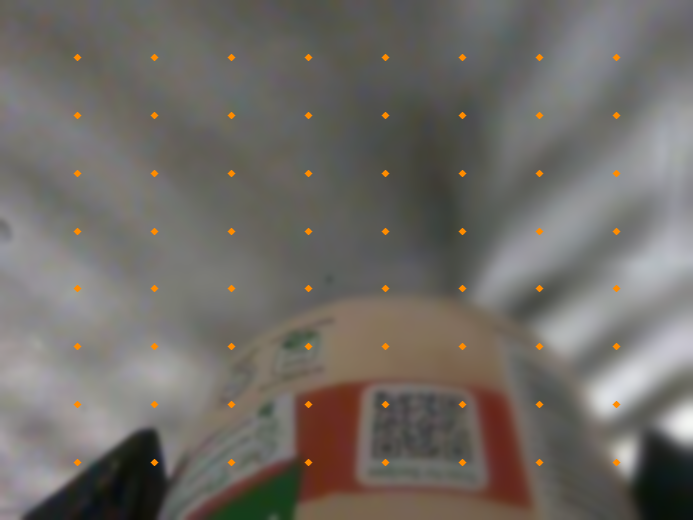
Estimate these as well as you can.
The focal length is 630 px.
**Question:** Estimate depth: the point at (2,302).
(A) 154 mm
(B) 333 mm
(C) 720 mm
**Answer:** (A)

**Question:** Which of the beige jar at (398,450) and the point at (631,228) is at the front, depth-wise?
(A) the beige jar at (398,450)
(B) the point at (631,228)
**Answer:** (A)

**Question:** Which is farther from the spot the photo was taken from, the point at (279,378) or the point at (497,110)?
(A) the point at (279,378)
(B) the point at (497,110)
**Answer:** (B)

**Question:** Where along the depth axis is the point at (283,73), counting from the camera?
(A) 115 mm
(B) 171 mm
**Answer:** (A)

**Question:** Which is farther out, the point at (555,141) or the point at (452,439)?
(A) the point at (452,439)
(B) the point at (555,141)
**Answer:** (B)

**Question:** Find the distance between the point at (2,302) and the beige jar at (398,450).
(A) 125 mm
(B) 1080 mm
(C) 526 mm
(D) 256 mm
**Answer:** (A)

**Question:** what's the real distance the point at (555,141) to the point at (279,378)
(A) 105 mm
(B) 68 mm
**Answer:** (B)

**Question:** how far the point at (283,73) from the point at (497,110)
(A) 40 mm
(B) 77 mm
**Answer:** (A)

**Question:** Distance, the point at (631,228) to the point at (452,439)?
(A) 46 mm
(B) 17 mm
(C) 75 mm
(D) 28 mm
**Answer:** (C)

